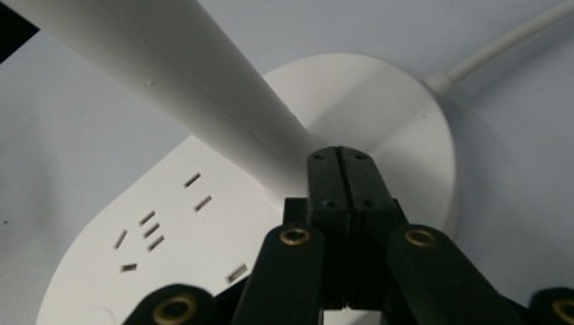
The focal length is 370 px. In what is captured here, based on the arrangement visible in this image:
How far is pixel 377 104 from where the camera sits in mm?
128

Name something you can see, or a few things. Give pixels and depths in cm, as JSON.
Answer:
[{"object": "stem", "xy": [150, 48], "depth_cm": 6.4}]

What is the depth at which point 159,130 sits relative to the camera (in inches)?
8.66

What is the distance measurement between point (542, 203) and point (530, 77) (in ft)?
0.17

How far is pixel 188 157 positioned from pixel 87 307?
0.228 feet

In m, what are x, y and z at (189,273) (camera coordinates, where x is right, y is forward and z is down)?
(-0.034, 0.133, 0.039)

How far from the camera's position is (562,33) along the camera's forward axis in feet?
0.46

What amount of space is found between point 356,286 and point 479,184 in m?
0.08

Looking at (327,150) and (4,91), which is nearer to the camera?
(327,150)

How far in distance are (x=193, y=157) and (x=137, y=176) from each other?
0.07 m

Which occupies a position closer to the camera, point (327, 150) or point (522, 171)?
point (327, 150)

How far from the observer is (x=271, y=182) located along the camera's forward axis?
9.7 centimetres

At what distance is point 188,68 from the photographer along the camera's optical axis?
0.07 meters

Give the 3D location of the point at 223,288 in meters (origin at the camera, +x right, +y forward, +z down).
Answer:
(-0.021, 0.125, 0.042)

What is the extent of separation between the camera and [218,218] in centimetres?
13.7

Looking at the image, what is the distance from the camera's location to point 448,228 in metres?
0.11

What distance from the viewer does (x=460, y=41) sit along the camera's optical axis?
0.519ft

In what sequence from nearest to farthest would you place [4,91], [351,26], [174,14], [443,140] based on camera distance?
[174,14] → [443,140] → [351,26] → [4,91]
